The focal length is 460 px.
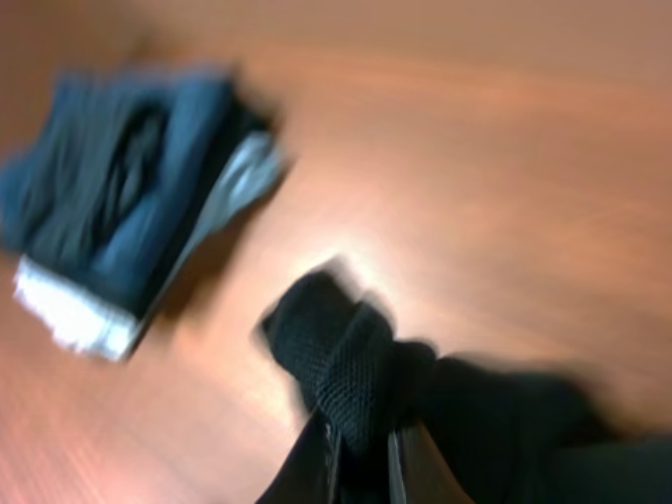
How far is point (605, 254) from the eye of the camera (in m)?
0.32

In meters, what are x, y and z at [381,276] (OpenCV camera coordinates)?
(0.040, 0.021, 0.389)

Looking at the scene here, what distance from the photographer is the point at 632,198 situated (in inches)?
12.78

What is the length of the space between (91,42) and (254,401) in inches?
25.46

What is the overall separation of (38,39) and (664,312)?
837mm

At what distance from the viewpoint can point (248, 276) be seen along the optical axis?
0.45 meters

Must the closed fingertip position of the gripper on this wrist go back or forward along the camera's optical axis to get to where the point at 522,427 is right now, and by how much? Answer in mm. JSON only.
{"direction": "forward", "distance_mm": 185}

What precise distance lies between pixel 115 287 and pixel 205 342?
95 mm

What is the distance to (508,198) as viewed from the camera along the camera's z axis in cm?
37.0

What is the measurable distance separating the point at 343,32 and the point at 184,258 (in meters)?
0.30

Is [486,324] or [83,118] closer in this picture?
[486,324]

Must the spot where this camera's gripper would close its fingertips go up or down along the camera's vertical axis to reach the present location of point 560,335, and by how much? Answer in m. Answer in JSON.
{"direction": "down", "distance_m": 0.024}

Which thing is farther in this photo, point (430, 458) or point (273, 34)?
point (273, 34)

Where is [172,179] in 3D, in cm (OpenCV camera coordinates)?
(-15.2, -6.8, 43.9)

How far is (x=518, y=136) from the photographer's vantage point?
391 millimetres

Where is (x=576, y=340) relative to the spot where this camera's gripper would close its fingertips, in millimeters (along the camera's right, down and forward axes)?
(158, 27, 206)

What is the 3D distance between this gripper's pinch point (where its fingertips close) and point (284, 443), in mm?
293

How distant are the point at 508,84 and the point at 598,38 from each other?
0.303ft

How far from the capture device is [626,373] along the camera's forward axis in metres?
0.28

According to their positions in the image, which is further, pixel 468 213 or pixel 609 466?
pixel 468 213

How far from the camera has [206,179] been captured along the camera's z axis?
46.7 cm

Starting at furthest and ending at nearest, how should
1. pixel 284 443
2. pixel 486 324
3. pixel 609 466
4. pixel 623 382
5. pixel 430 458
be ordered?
pixel 284 443 → pixel 486 324 → pixel 623 382 → pixel 609 466 → pixel 430 458

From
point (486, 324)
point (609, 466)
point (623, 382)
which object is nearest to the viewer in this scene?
point (609, 466)

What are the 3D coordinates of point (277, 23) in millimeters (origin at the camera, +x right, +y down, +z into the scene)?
(-71, -285, 568)

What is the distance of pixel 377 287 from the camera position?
1.267ft

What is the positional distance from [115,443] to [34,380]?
6.15 inches

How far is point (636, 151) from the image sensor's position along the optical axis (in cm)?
33.8
